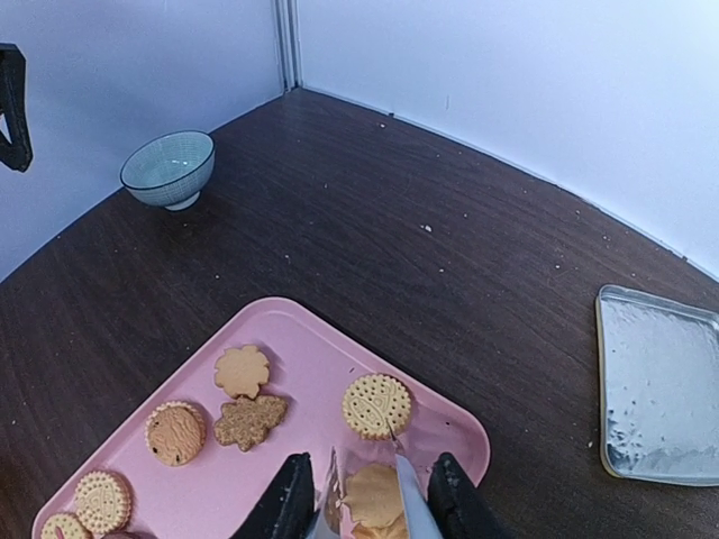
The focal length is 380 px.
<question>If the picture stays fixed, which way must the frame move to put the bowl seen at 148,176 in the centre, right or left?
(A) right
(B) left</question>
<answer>(B) left</answer>
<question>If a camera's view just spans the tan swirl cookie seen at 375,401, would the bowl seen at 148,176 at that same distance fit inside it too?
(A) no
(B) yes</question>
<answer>(A) no</answer>
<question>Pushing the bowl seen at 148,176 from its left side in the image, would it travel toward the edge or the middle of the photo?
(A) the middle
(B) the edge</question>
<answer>(A) the middle</answer>
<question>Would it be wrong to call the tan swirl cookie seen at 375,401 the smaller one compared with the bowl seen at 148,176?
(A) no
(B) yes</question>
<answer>(A) no</answer>
